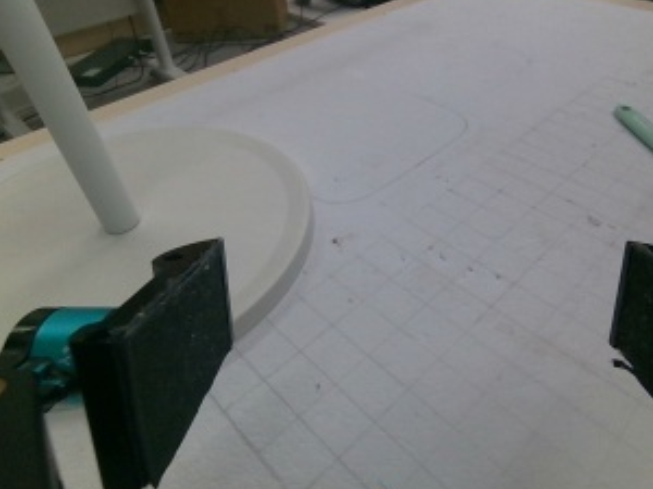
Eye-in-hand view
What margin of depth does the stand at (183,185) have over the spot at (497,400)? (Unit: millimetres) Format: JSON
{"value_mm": 111}
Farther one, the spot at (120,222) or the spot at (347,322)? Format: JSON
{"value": "spot at (120,222)"}
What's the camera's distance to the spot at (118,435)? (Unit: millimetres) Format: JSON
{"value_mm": 67}
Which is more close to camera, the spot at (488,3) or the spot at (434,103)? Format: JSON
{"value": "spot at (434,103)"}
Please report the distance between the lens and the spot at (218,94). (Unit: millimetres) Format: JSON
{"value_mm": 411}
